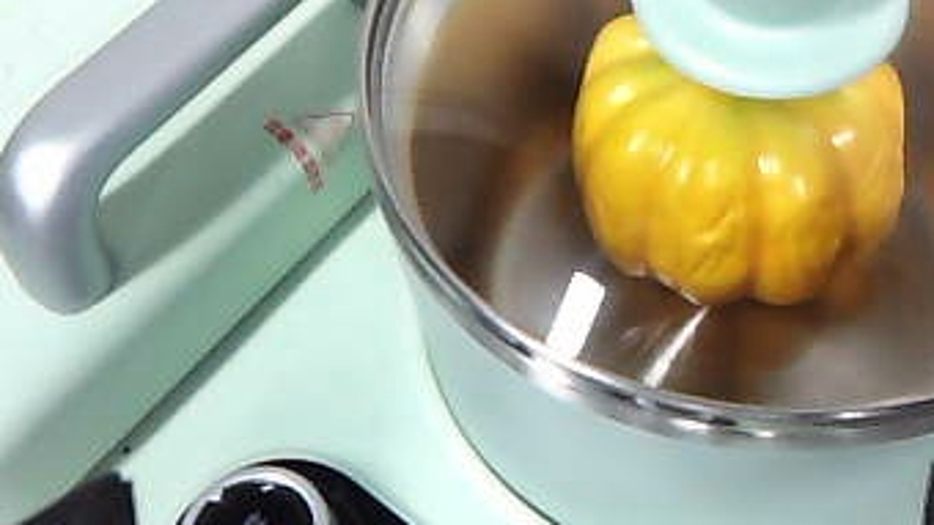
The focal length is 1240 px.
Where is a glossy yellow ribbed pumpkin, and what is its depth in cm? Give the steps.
Location: (729, 196)
Edge pixels: (575, 143), (899, 203)
Span in pixels = √((899 - 575)² + (203 - 143)²) = 330 px
Real span ≈ 7.8 cm
Depth = focal length × real span / span in pixels = 1240 × 7.8 / 330 = 29.3 cm
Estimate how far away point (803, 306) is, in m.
0.308
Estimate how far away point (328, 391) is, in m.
0.303
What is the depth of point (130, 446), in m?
0.298
